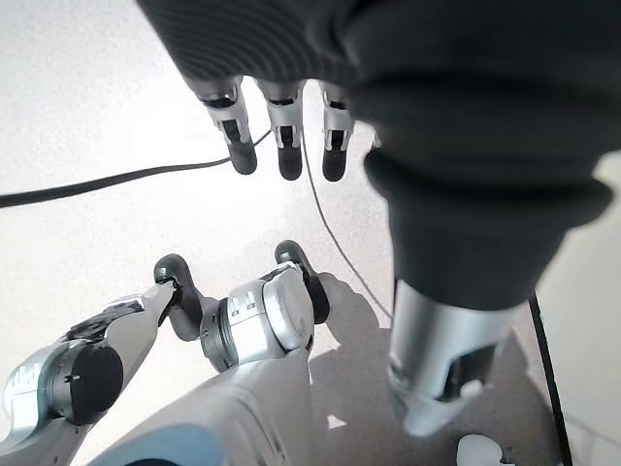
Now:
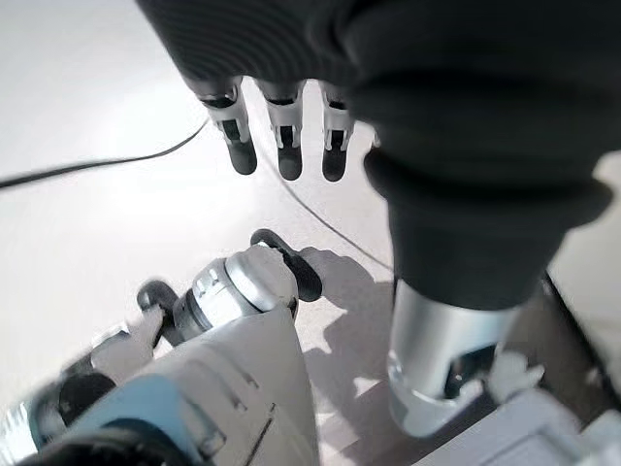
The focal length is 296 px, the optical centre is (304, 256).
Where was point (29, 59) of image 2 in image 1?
[138, 15]
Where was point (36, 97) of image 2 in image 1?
[132, 51]
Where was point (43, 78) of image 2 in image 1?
[144, 36]
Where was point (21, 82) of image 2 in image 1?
[124, 33]
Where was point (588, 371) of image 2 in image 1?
out of view
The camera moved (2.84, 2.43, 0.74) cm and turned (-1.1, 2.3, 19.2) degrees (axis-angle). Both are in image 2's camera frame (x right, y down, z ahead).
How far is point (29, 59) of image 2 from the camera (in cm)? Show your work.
Match in image 1: (138, 15)
Lens distortion: too large to triangulate
Depth: about 62.0 cm
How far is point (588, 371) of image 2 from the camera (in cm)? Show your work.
Match in image 1: out of view, so can't triangulate
Depth: about 62.5 cm
